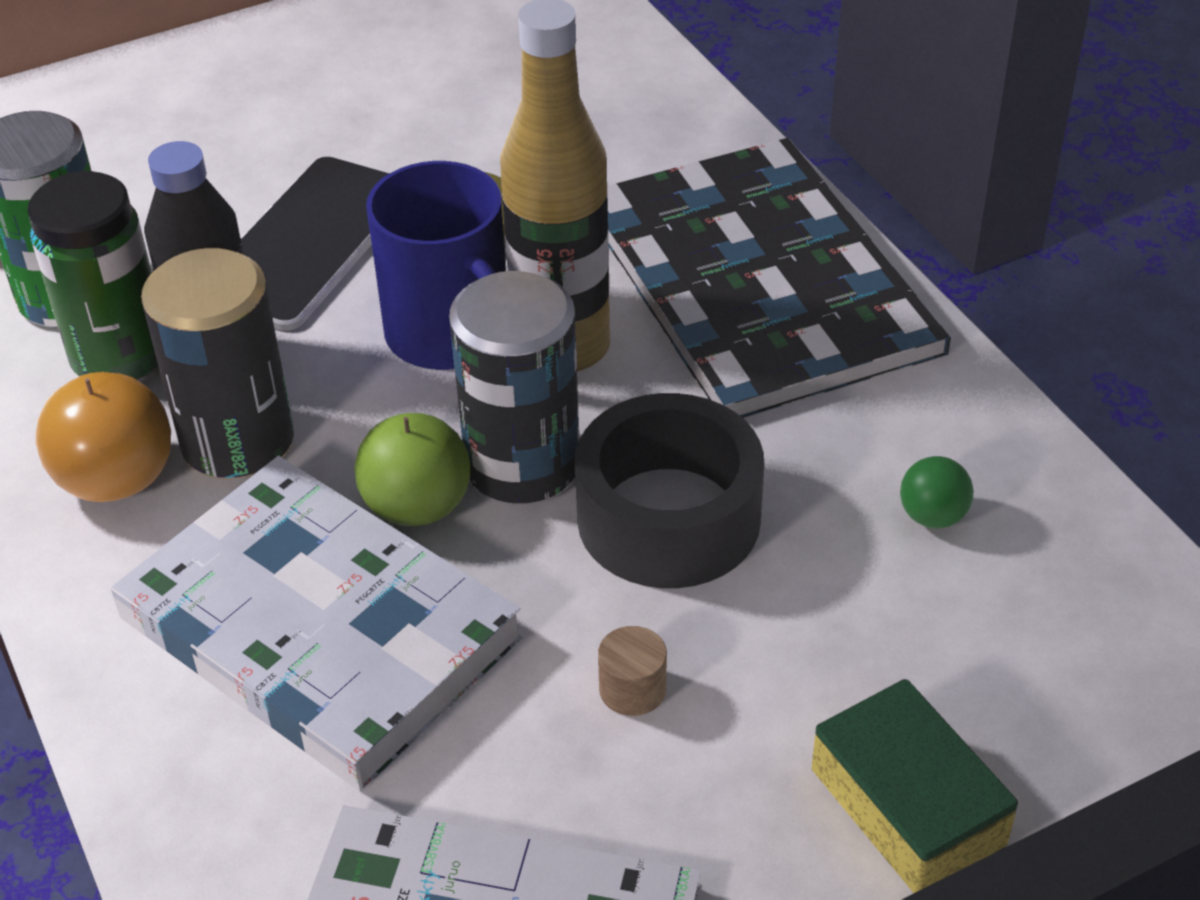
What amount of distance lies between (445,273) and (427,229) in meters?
0.080

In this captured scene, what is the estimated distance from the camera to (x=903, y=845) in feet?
2.808

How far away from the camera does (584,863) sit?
2.852 feet

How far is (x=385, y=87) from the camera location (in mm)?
1334

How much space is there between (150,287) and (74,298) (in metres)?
0.092

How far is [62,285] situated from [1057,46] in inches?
51.56

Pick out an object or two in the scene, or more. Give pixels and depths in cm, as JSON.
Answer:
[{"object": "can", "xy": [517, 385], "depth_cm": 97.5}, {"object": "phone", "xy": [312, 236], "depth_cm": 120.4}]

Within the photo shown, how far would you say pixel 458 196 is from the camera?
1124 millimetres

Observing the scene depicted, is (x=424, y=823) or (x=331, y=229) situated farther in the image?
(x=331, y=229)

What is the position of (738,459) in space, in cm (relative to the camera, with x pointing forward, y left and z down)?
(101.0, -7.5, 0.5)

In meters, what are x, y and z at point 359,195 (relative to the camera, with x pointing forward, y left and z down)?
(1.233, 0.159, -0.169)

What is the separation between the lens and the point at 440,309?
3.578ft

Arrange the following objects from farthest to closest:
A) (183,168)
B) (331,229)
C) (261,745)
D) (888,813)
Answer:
1. (331,229)
2. (183,168)
3. (261,745)
4. (888,813)

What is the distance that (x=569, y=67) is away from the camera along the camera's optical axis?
98.9 centimetres

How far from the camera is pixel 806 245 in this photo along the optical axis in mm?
1177

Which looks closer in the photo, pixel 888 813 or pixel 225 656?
pixel 888 813

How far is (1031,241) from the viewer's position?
2.238 metres

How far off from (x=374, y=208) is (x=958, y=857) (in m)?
0.501
